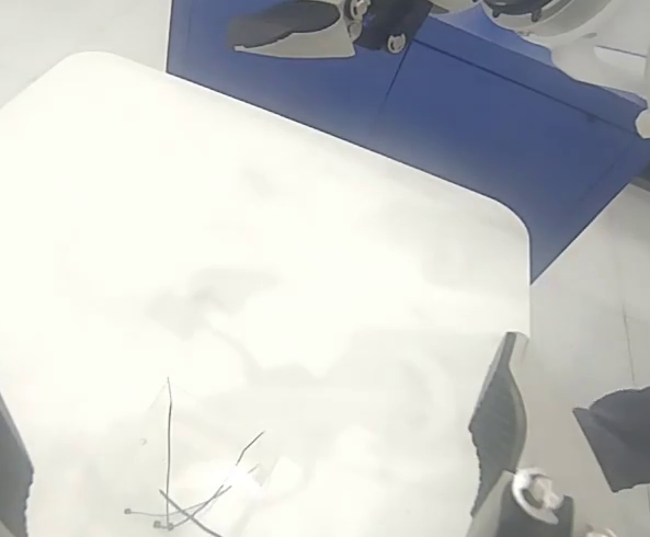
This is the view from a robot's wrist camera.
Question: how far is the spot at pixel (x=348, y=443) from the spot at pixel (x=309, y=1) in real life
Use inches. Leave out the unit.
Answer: 12.0

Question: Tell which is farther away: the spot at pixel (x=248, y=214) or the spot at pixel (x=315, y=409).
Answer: spot at pixel (x=248, y=214)

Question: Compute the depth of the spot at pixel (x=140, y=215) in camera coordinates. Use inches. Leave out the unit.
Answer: 19.3

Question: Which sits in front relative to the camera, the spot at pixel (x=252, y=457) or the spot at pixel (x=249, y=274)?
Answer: spot at pixel (x=252, y=457)

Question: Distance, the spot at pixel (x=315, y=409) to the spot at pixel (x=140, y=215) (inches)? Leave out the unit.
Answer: 9.7

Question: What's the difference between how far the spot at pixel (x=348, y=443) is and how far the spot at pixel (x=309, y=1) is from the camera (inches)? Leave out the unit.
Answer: 7.3

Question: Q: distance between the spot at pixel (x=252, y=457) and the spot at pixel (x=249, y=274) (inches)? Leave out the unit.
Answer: 6.9

